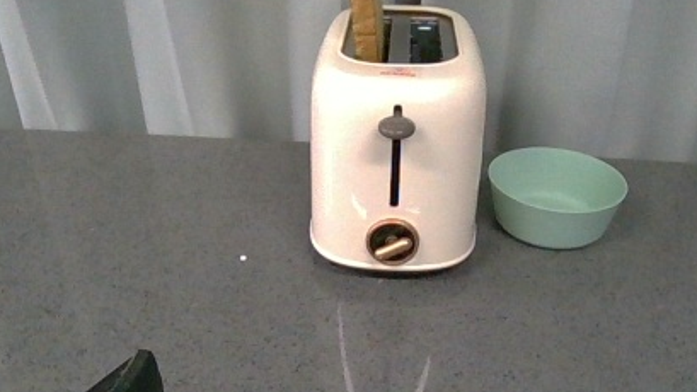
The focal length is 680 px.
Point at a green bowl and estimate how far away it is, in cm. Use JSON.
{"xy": [568, 183], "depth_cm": 64.9}
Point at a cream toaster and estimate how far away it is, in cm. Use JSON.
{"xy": [394, 123], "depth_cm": 44.9}
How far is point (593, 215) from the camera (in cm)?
55.4
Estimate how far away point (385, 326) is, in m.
0.495
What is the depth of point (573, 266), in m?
0.564
